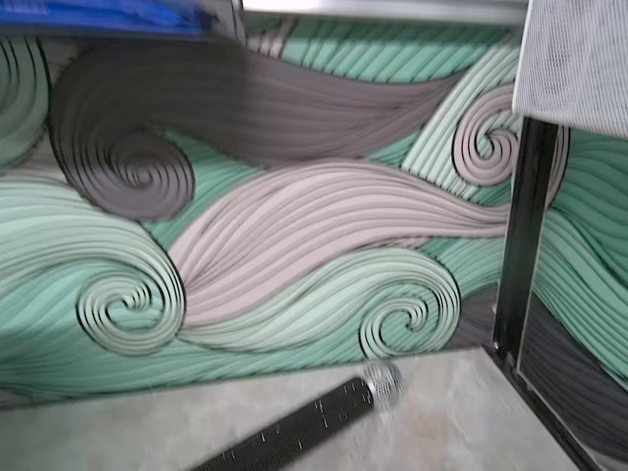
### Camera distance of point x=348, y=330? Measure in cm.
54.1

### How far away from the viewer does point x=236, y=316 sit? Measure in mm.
523

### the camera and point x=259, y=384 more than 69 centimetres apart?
no

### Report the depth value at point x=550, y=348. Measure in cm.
46.6

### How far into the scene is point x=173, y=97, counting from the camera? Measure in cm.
45.0

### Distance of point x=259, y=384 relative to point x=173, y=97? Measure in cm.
30.3

